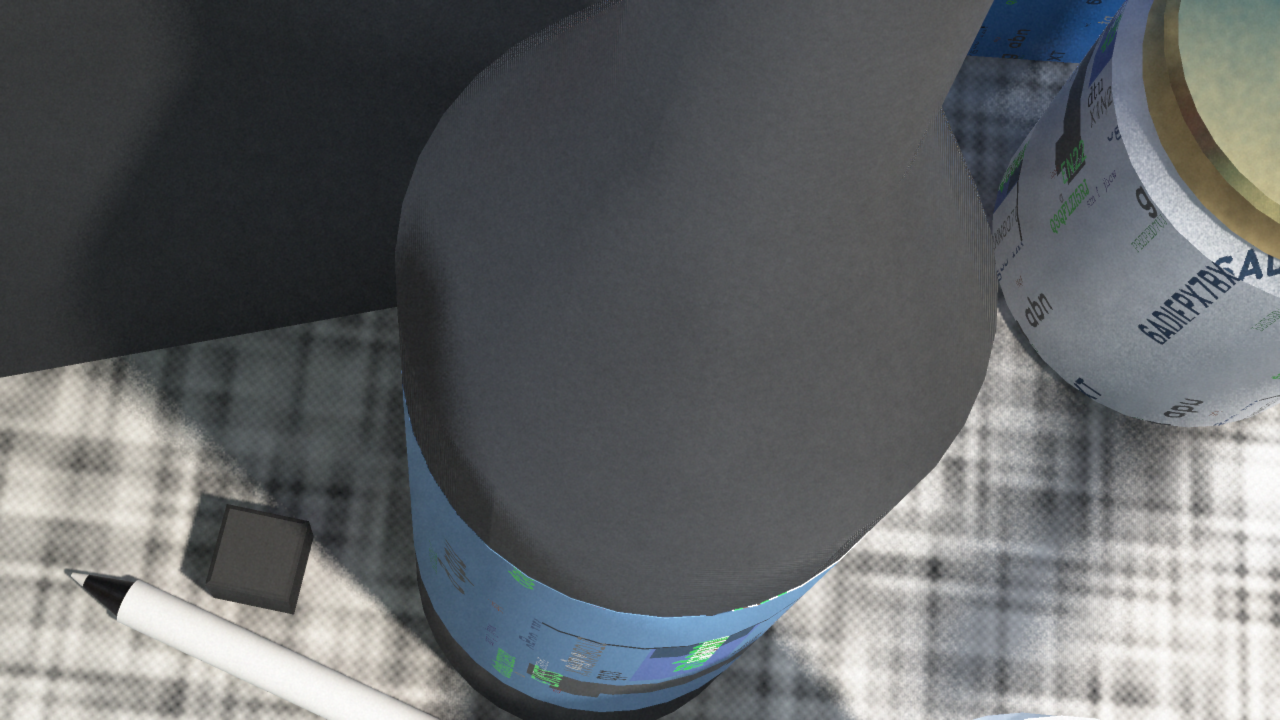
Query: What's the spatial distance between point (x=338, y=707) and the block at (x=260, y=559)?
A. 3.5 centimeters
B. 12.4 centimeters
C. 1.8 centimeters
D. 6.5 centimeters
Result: A
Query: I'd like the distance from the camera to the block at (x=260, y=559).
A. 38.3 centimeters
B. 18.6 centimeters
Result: A
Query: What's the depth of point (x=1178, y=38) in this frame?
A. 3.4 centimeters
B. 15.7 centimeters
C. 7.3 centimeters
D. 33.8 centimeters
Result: D
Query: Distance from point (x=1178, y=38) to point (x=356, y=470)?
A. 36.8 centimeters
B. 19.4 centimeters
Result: B
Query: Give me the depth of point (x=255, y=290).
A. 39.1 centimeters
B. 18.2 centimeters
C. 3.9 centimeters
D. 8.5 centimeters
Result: A
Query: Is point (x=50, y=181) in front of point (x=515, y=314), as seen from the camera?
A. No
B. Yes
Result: A
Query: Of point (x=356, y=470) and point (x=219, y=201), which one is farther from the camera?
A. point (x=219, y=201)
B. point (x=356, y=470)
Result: B
